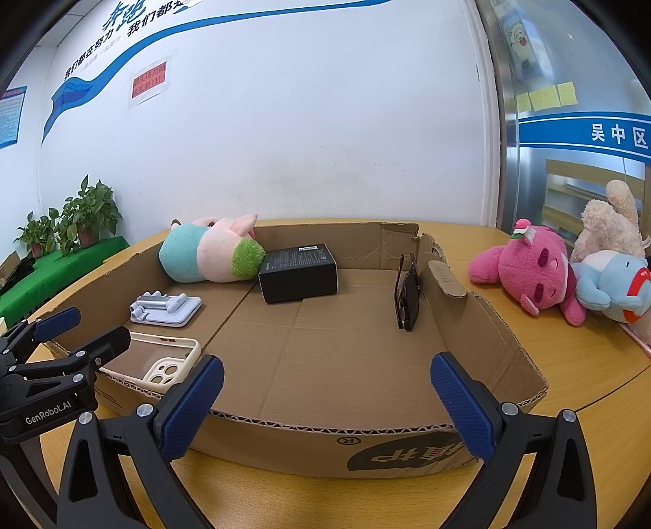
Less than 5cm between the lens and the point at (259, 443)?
no
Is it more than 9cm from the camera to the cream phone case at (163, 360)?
yes
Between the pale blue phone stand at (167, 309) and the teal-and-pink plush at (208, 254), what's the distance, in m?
roughly 0.103m
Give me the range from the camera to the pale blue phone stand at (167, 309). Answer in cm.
roughly 27.3cm
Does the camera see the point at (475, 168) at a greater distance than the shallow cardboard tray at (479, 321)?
yes
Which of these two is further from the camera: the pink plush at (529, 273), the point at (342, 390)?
the pink plush at (529, 273)
